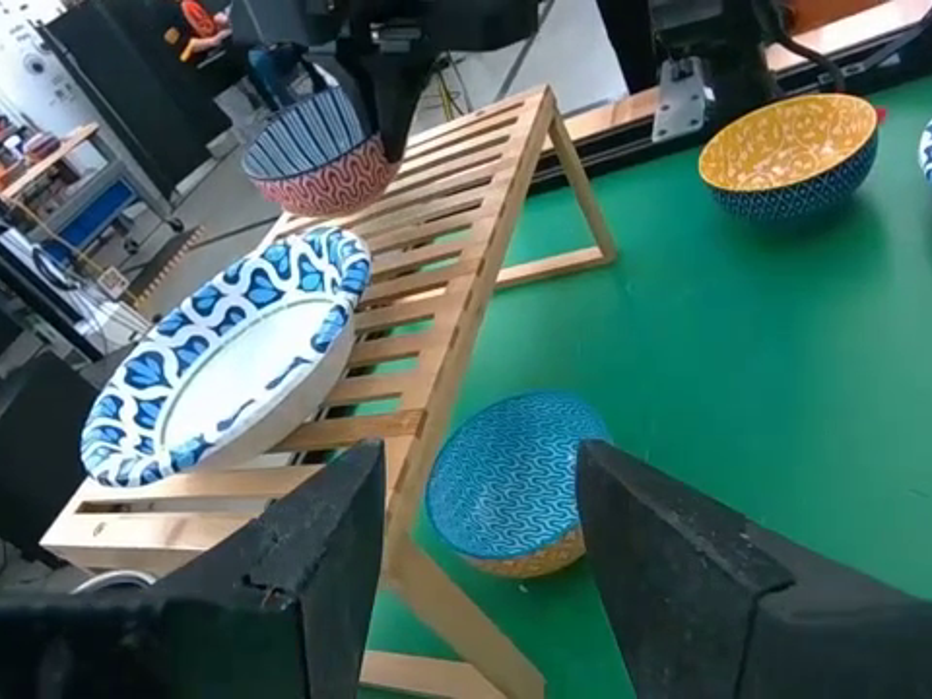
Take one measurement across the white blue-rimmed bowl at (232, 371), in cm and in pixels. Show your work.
True span: about 16.6 cm
Edges: (93, 479), (370, 263)
Span in pixels = sqrt((370 - 93)^2 + (479 - 263)^2) = 351 px
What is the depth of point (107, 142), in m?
4.859
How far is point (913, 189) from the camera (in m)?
0.467
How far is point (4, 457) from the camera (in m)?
2.053
